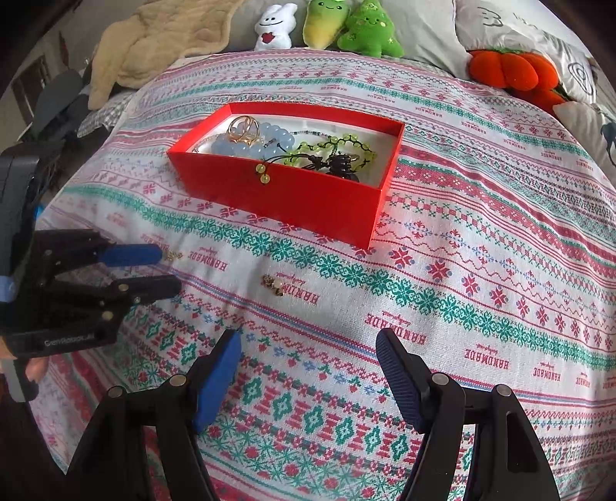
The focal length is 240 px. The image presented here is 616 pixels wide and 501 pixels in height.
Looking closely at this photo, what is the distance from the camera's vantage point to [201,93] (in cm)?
34.2

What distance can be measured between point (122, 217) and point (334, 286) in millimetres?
229

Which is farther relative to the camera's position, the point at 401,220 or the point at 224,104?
the point at 224,104

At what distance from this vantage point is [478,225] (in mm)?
161

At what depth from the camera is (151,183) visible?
0.211m

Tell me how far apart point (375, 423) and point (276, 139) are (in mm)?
217

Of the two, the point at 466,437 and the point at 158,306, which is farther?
the point at 158,306

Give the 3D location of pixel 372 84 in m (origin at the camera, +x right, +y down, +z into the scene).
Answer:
(0.099, -0.290, 0.277)

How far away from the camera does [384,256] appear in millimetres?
158

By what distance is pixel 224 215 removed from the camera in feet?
0.623

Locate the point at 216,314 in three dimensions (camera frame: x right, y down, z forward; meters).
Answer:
(-0.062, 0.029, 0.149)

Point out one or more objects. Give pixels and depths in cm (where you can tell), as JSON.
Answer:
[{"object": "red box", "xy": [292, 195], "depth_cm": 15.0}, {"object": "green bead string", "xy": [330, 145]}, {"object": "cloth", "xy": [462, 270], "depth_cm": 14.7}, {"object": "beige blanket", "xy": [154, 41]}, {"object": "orange plush", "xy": [508, 73]}]

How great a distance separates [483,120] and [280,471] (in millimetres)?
458

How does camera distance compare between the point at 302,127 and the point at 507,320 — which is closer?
the point at 507,320

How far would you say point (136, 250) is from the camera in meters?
0.159

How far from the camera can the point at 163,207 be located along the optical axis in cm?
20.3

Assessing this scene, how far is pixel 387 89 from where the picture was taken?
272mm

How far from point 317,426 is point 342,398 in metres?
0.021
